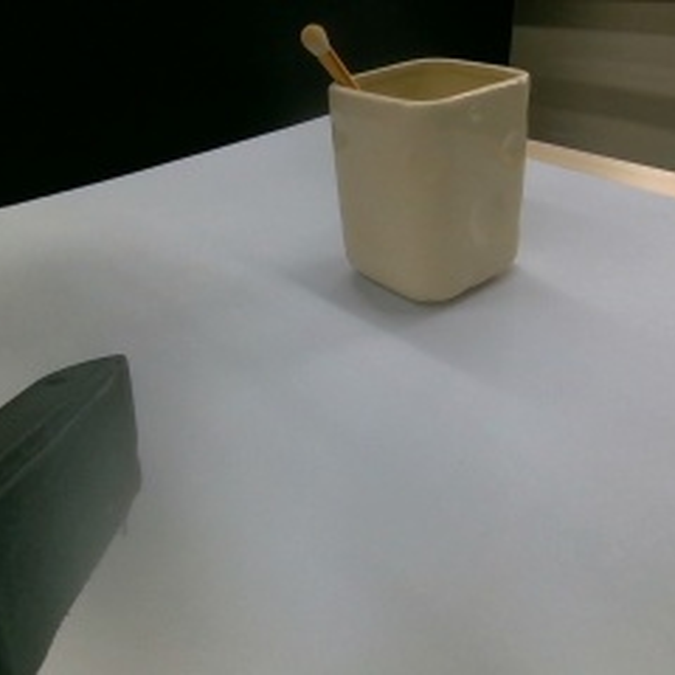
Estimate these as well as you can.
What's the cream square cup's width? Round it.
I'd put it at 10 centimeters.
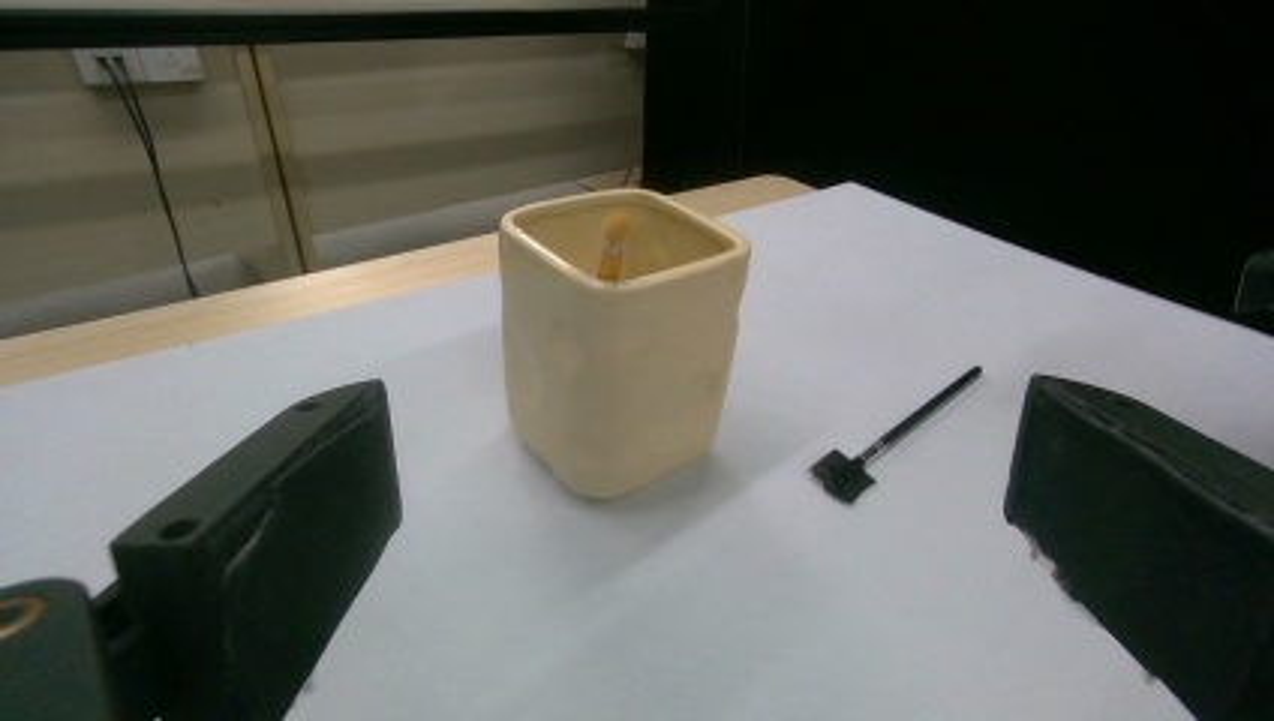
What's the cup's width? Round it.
I'd put it at 10 centimeters.
